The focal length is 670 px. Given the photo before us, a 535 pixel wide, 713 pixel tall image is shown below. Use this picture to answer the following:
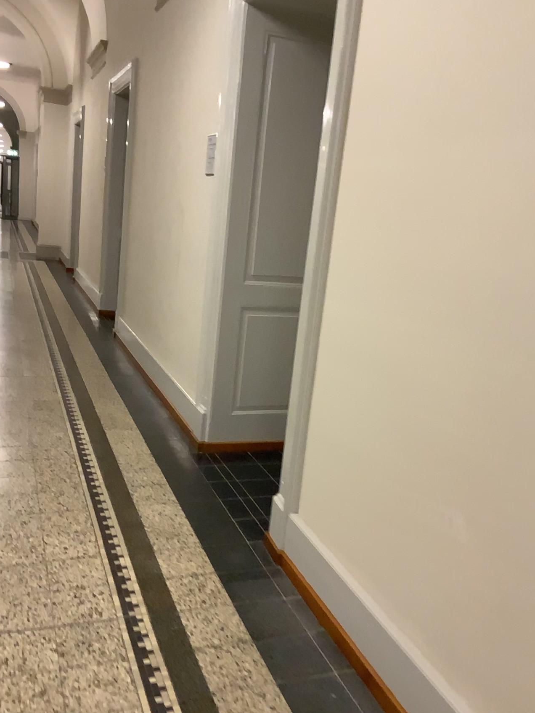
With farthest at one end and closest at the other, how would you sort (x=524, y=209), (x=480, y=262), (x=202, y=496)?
(x=202, y=496)
(x=480, y=262)
(x=524, y=209)

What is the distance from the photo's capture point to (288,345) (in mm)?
3841

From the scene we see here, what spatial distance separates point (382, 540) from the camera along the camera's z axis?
2081 mm

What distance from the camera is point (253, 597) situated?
2.43 metres

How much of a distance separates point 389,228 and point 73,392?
10.3 feet

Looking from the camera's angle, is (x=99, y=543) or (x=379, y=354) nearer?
(x=379, y=354)

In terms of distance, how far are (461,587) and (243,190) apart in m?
2.35

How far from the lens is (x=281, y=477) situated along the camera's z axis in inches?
108

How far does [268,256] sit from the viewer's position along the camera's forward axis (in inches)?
142

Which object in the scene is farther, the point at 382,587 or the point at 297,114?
the point at 297,114

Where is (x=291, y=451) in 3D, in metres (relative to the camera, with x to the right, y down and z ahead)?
(0.09, 0.38, 2.65)

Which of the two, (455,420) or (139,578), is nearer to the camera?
(455,420)

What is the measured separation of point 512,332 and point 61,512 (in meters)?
2.10

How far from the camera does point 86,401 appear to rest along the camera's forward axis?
4416 mm

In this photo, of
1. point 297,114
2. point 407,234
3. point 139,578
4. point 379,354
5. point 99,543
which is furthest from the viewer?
point 297,114

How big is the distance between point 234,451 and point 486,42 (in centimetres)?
260

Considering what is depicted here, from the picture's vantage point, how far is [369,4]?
85.4 inches

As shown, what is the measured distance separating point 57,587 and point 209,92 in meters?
2.94

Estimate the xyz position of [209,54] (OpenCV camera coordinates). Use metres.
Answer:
(-0.35, -1.80, 3.96)

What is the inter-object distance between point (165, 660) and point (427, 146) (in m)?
1.70

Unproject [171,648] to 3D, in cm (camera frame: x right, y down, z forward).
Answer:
(-30, 91, 210)

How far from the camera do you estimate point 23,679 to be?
74.6 inches

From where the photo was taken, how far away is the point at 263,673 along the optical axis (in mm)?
2032
